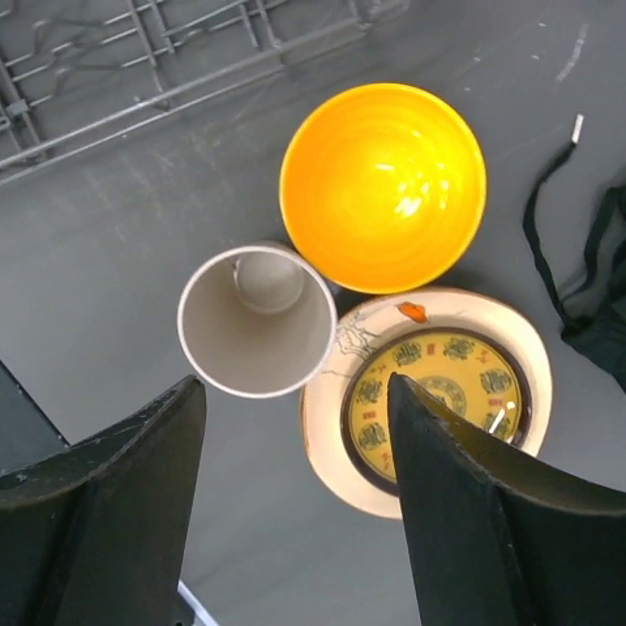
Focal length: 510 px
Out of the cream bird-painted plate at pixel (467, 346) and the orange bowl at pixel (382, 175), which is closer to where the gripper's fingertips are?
the orange bowl

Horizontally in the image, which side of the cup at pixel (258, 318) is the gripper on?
right

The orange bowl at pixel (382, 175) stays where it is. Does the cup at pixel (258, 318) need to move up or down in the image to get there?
up

